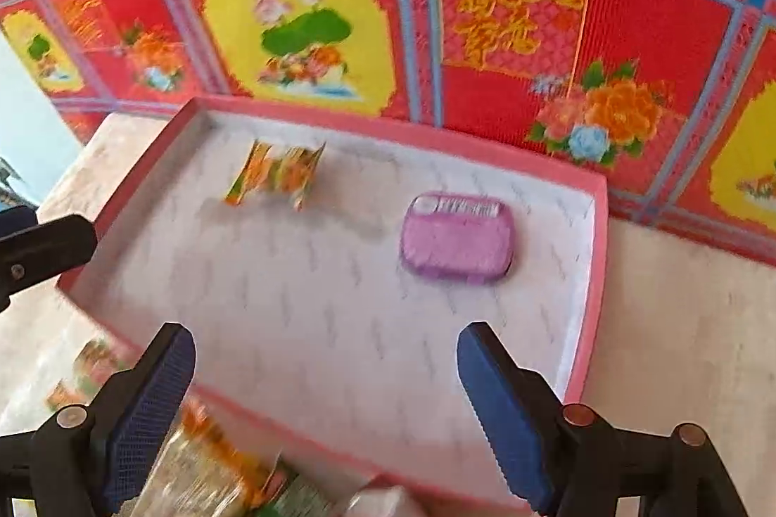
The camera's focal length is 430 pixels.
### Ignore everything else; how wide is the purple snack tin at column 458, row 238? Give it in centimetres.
6.0 centimetres.

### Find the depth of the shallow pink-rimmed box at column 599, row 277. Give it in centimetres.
16.9 centimetres.

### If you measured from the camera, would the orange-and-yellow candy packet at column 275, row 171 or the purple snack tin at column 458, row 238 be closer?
The purple snack tin.

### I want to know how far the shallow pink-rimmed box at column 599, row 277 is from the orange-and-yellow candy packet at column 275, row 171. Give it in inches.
7.3 inches.

